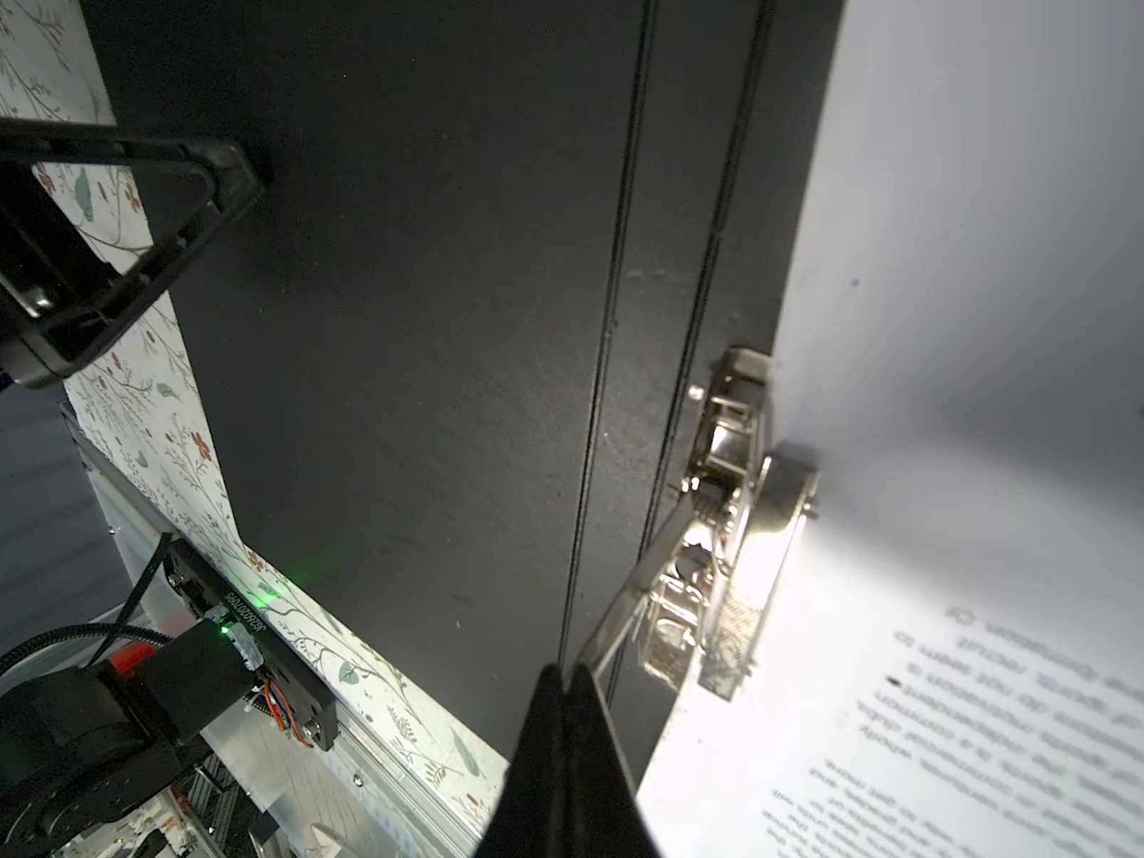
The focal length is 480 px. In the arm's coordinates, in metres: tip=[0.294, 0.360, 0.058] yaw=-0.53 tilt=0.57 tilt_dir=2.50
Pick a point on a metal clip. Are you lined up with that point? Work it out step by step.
Metal clip: pixel (724, 534)
Going straight down, the gripper lands at: (652, 563)
Gap right in the picture ≈ 0.018 m
Gap up in the picture ≈ 0.017 m
Picture right, in the arm's axes = (cos(yaw), sin(yaw)) = (cos(-0.53), sin(-0.53)) = (0.863, -0.506)
Picture up, in the arm's axes = (-sin(yaw), cos(yaw)) = (0.506, 0.863)
Move = gap right × picture right + gap up × picture up = 0.018 × (0.863, -0.506) + 0.017 × (0.506, 0.863) = (0.024, 0.006) m
Goal = tip + move = (0.294, 0.360) + (0.024, 0.006) = (0.318, 0.366) m
Length of the move = √(0.024² + 0.006²) = 0.025 m
Lined up (within 0.02 m)? 0.025 ≥ 0.02, so no
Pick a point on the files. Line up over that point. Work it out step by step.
Files: pixel (1021, 372)
Going straight down, the gripper lands at: (652, 563)
Gap right in the picture ≈ 0.058 m
Gap up in the picture ≈ 0.059 m
Picture right, in the arm's axes = (cos(yaw), sin(yaw)) = (cos(-0.53), sin(-0.53)) = (0.863, -0.506)
Picture up, in the arm's axes = (-sin(yaw), cos(yaw)) = (0.506, 0.863)
Move = gap right × picture right + gap up × picture up = 0.058 × (0.863, -0.506) + 0.059 × (0.506, 0.863) = (0.080, 0.022) m
Goal = tip + move = (0.294, 0.360) + (0.080, 0.022) = (0.374, 0.382) m
Length of the move = √(0.080² + 0.022²) = 0.083 m
Lined up before the move (within 0.02 m)? 0.083 ≥ 0.02, so no
